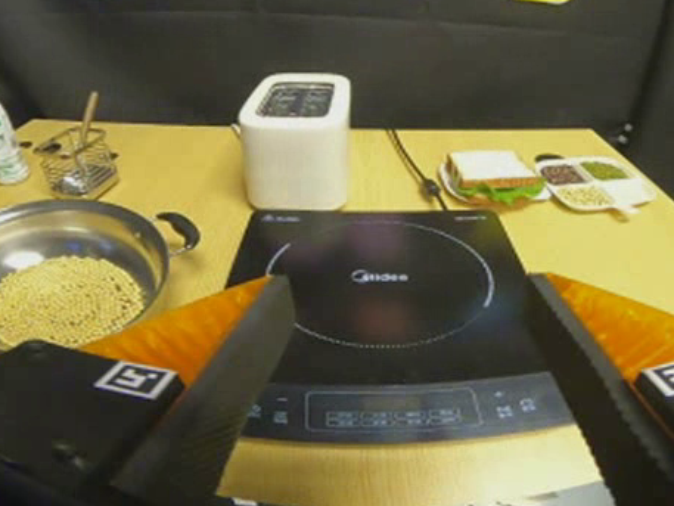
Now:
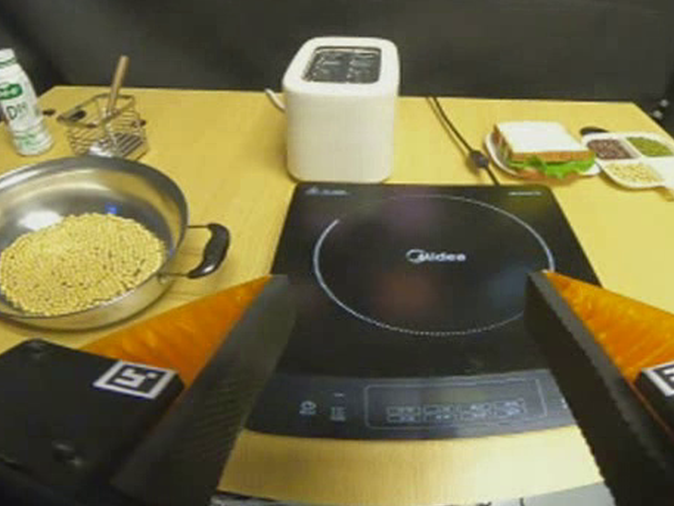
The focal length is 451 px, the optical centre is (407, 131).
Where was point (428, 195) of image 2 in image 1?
[382, 221]
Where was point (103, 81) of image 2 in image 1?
[76, 116]
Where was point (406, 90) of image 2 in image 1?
[360, 123]
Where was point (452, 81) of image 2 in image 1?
[411, 113]
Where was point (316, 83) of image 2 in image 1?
[271, 118]
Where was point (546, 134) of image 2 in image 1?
[498, 162]
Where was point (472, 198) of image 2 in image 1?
[421, 223]
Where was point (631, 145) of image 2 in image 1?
[585, 169]
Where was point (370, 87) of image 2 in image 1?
[323, 121]
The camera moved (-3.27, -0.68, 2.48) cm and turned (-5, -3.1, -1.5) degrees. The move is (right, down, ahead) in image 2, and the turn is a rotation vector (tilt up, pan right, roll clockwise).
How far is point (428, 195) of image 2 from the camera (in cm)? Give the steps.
In image 1: (382, 221)
Lens distortion: too large to triangulate
Depth: about 46.6 cm
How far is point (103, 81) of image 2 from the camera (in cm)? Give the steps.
In image 1: (76, 116)
Lens distortion: too large to triangulate
Depth: about 85.5 cm
